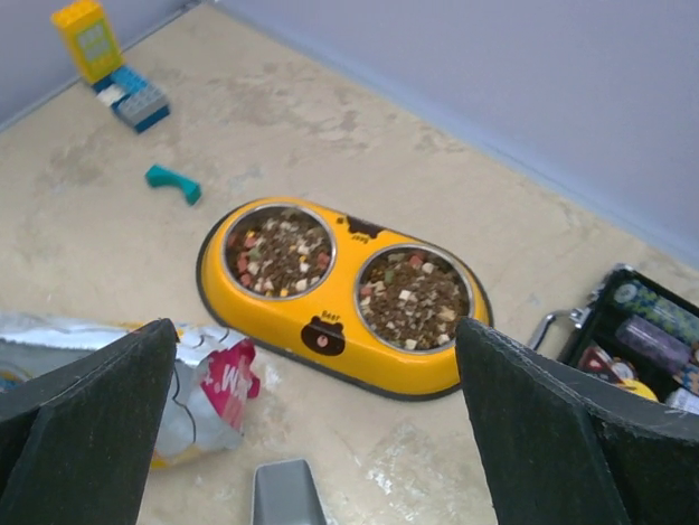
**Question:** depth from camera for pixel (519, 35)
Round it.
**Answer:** That's 63 centimetres.

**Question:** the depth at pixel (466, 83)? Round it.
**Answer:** Approximately 72 centimetres.

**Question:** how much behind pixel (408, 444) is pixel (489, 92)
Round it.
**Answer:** About 19 centimetres further away.

